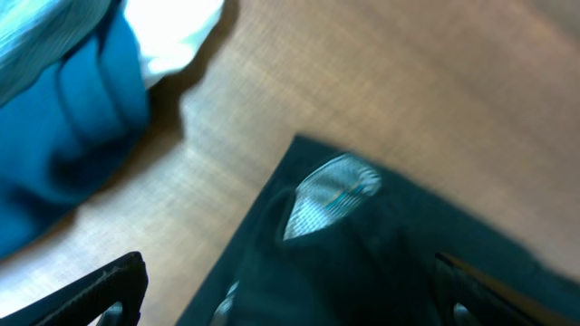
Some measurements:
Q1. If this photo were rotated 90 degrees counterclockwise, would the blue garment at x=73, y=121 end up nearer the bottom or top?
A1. bottom

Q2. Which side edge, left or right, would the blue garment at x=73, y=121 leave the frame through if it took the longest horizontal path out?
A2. right

